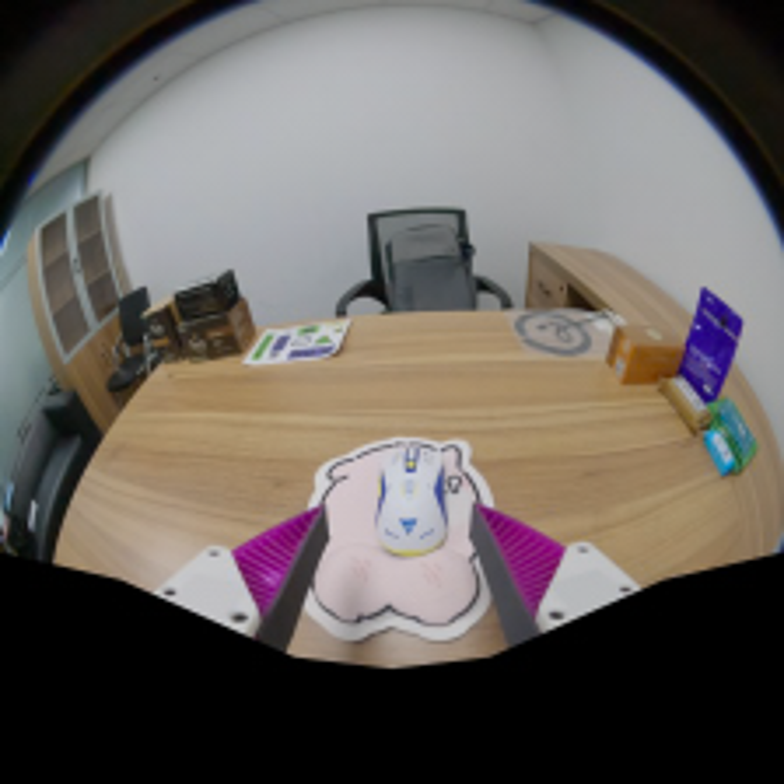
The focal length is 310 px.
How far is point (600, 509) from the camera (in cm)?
25.1
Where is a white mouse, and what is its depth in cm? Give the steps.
Location: (411, 502)
Opposite edges: (379, 500), (442, 500)
Size in pixels = 442 − 379 = 63 px
Physical size ≈ 5.6 cm
Distance = focal length × physical size / size in pixels = 310 × 5.6 / 63 = 27.6 cm
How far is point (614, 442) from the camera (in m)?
0.313
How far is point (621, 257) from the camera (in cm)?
102.4
